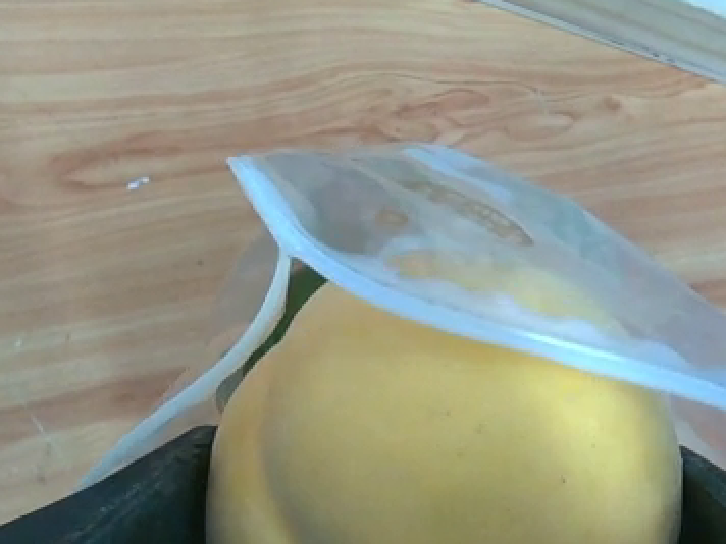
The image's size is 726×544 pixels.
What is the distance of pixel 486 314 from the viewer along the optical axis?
114 mm

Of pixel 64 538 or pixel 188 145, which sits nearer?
pixel 64 538

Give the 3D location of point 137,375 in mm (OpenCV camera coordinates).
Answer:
(-90, 43, 328)

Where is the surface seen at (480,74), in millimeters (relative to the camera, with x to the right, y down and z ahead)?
(61, -101, 419)

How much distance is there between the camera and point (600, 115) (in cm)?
44.2

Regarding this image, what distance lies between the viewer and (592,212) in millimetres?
426

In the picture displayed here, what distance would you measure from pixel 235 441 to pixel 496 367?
4.2 centimetres

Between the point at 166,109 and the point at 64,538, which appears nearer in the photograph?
the point at 64,538

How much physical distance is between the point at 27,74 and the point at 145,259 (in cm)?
8.6

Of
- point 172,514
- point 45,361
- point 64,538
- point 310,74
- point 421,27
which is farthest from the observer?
point 421,27

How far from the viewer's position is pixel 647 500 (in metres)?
0.109

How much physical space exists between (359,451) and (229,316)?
0.801 feet

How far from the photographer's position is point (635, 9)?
421 mm

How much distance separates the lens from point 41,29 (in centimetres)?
34.8

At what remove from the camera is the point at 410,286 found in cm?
11.8

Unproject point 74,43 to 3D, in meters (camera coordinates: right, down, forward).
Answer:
(-0.117, -0.093, 0.351)

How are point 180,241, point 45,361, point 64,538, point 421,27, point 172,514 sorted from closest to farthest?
point 64,538, point 172,514, point 45,361, point 180,241, point 421,27

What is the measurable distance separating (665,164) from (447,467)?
0.392 metres

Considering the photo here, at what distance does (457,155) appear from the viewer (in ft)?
1.279

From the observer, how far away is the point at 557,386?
0.360 ft

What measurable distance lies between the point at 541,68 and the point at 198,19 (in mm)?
179

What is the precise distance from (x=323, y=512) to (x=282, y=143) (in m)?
0.281

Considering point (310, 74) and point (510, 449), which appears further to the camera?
point (310, 74)
